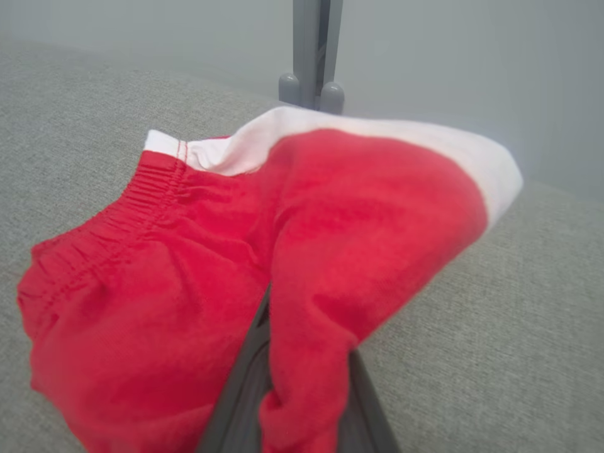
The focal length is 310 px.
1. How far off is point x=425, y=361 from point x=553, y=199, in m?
approx. 0.154 metres
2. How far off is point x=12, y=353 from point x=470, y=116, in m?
approx. 0.518 metres
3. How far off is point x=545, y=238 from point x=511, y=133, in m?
approx. 0.317 metres
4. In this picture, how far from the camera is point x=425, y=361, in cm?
approx. 12.5 centimetres
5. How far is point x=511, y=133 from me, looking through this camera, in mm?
approx. 426 millimetres
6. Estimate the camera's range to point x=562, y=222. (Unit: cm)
approx. 18.5 centimetres
